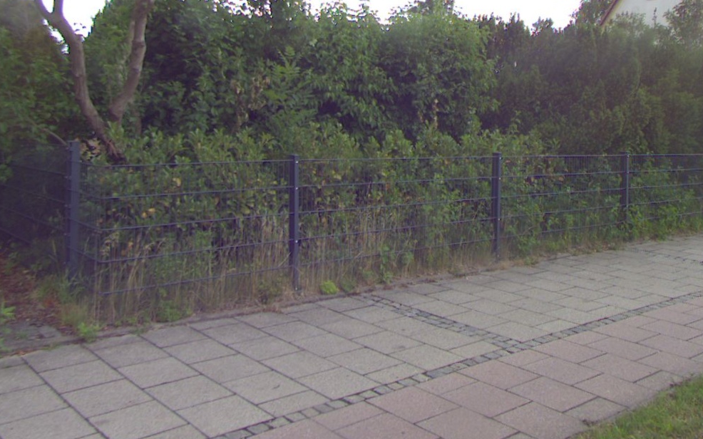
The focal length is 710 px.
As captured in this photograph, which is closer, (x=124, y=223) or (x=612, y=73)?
(x=124, y=223)

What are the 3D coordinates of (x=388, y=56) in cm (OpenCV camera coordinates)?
(44, -185, 822)

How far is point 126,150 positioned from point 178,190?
3.22 ft

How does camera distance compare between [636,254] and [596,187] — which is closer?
[636,254]

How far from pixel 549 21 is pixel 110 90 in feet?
20.7

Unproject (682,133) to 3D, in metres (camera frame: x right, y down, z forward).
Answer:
(5.03, -1.25, 10.66)

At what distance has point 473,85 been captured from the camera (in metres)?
8.95

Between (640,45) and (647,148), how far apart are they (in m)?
1.42

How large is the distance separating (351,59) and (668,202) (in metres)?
4.70

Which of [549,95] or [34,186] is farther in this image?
[549,95]

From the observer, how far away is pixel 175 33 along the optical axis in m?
7.37

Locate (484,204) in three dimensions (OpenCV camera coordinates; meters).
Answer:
(1.34, -0.15, 7.13)

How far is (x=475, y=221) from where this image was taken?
7.17 m

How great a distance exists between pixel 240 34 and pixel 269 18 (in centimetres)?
44

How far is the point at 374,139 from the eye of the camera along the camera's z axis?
27.3ft

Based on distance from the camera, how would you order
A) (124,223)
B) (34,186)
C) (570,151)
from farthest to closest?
(570,151) > (34,186) > (124,223)

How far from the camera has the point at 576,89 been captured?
971cm

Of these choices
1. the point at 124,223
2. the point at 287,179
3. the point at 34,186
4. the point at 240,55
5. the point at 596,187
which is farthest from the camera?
the point at 596,187

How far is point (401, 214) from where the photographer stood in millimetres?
6844

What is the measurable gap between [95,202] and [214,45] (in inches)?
116

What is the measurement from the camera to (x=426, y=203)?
7.16m

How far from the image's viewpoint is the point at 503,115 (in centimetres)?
973

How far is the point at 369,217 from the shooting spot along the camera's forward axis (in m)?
6.78
